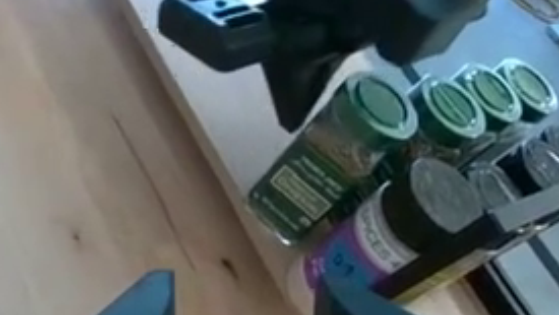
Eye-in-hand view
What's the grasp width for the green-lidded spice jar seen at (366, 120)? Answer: 4.5 cm
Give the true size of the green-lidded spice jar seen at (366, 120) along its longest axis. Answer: 11.1 cm
